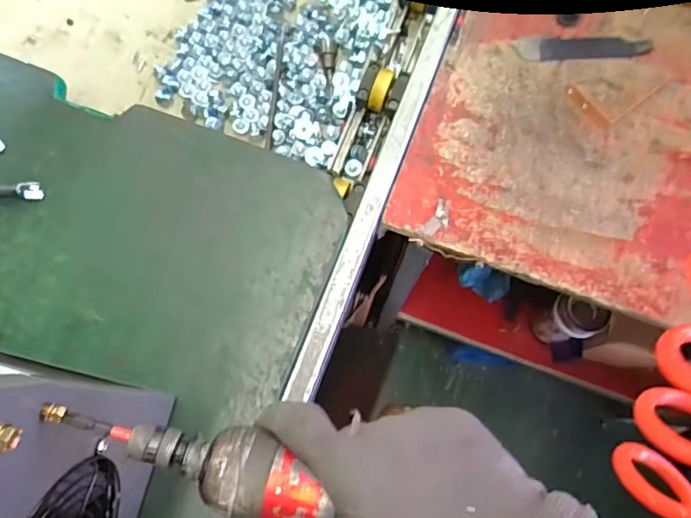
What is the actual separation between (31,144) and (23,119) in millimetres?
33

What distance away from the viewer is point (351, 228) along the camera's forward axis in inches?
20.83

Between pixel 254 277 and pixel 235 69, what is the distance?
0.991 ft

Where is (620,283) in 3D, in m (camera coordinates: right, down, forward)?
(0.274, 0.024, 0.531)

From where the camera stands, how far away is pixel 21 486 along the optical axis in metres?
0.256

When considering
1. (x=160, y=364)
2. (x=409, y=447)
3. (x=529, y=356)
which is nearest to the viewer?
(x=409, y=447)

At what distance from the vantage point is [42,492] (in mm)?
280

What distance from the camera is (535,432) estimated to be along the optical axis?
4.049 feet

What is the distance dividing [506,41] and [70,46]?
0.539m

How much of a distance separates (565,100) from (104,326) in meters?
0.523

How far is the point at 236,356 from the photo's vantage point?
19.11 inches

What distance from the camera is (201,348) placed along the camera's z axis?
487mm

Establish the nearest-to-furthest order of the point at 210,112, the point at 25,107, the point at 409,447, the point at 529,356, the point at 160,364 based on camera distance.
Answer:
the point at 409,447 → the point at 160,364 → the point at 25,107 → the point at 210,112 → the point at 529,356

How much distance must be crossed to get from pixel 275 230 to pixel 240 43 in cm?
29.5

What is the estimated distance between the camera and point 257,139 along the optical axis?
63.4cm

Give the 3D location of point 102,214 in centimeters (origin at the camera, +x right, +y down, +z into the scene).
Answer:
(-23.7, -4.3, 52.0)

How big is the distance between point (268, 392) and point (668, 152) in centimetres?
48.2

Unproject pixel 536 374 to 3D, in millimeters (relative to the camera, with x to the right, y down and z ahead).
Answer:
(444, 270, 1241)

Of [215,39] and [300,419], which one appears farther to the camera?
[215,39]

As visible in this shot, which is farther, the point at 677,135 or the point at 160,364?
the point at 677,135

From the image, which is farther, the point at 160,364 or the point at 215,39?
the point at 215,39

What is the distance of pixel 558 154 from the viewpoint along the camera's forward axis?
0.563 m

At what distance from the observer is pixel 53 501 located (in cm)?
29.8
